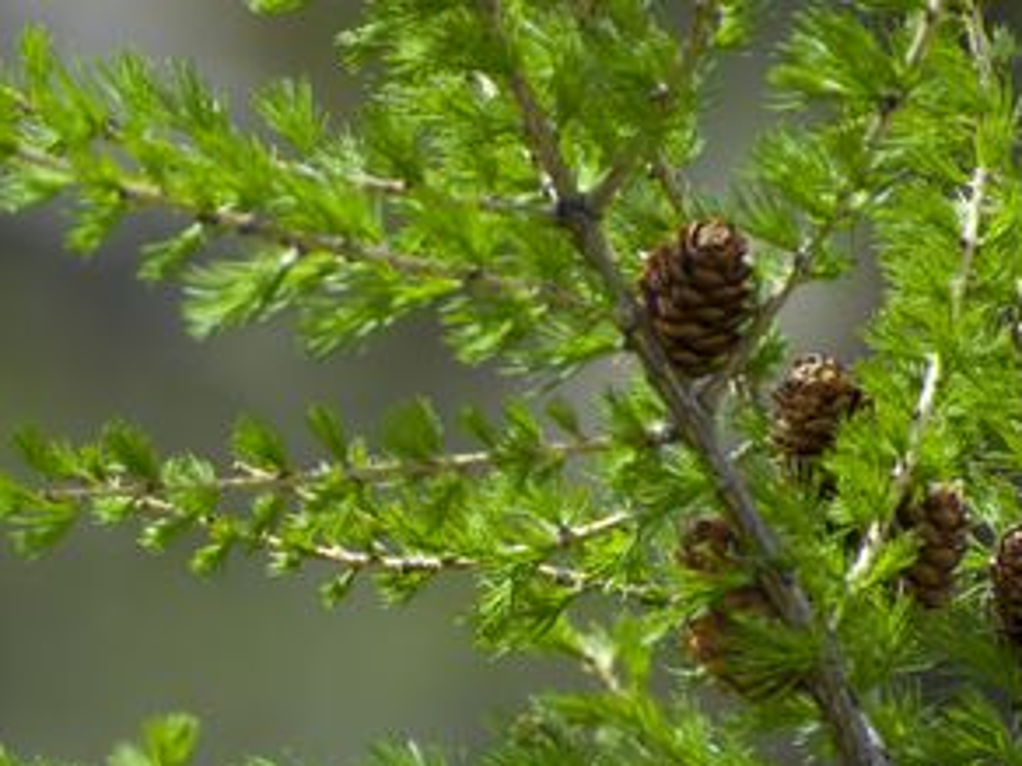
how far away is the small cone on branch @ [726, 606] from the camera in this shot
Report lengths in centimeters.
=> Around 71.0cm
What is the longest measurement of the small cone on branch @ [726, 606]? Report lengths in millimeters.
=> Around 33mm
